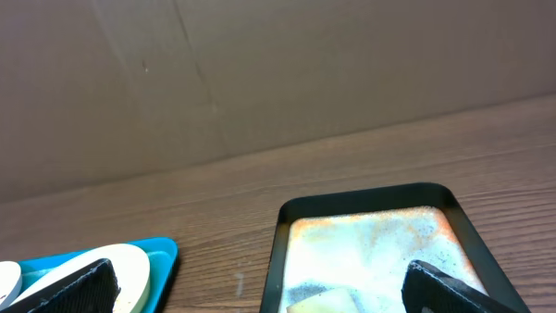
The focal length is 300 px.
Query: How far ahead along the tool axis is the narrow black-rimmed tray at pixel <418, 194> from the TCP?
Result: About 229 mm.
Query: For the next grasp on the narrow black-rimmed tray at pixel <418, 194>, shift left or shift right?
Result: I'd say right.
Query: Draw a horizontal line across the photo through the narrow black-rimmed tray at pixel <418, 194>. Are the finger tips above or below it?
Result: The finger tips appear below the narrow black-rimmed tray at pixel <418, 194> in the photo.
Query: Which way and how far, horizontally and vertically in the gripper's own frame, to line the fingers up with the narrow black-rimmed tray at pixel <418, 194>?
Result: It's 184 mm right and 103 mm down.
